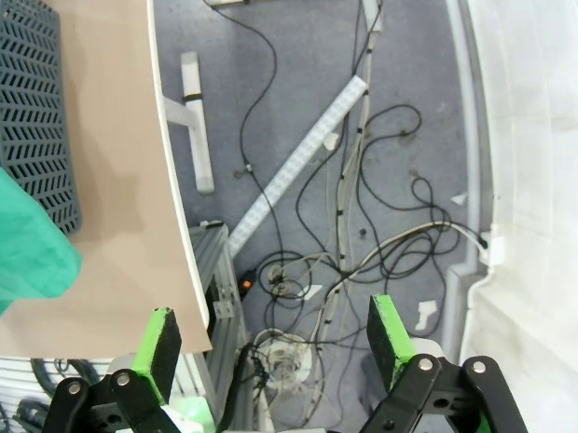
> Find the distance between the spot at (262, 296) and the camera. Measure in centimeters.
roughly 131.0 cm
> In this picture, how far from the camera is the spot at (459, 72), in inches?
roughly 46.3 in
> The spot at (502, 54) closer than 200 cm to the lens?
yes
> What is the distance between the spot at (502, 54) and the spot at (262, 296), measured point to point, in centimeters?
roughly 131.1 cm
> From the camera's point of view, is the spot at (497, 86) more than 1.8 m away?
no
